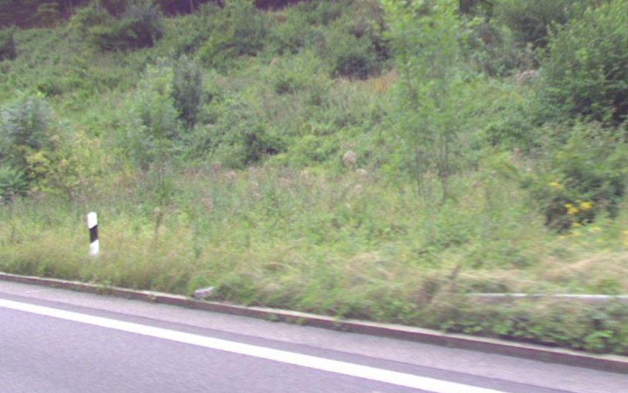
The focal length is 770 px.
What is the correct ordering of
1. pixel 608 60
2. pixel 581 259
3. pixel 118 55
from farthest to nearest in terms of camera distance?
pixel 118 55
pixel 608 60
pixel 581 259

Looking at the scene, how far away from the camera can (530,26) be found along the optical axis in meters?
37.3

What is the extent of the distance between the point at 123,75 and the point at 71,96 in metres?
4.77

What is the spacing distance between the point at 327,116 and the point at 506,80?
313 inches

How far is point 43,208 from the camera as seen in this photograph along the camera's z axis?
2123 cm

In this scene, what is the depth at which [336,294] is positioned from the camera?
855 centimetres

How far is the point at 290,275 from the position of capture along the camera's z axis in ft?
32.2

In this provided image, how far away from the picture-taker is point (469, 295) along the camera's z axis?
7.55 metres

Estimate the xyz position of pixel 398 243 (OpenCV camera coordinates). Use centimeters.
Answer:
(113, 60, 1016)

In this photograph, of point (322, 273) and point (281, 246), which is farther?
point (281, 246)

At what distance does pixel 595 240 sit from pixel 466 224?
2.46m

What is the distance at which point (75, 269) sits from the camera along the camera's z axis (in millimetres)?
12286

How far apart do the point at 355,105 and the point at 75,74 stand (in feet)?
102

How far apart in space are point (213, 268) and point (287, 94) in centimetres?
3178

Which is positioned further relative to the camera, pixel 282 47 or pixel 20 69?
pixel 20 69

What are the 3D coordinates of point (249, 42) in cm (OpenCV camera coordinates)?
(-515, -1208, 6252)

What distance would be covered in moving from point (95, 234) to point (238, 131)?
61.1 ft

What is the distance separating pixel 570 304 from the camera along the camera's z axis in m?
6.68

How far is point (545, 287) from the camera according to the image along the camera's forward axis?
7.14 metres

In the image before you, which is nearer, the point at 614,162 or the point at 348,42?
the point at 614,162

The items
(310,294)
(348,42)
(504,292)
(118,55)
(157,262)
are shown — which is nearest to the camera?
(504,292)

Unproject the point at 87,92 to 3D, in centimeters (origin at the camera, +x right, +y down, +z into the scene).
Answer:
(-1673, -755, 5811)

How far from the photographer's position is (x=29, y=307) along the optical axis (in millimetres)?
10423
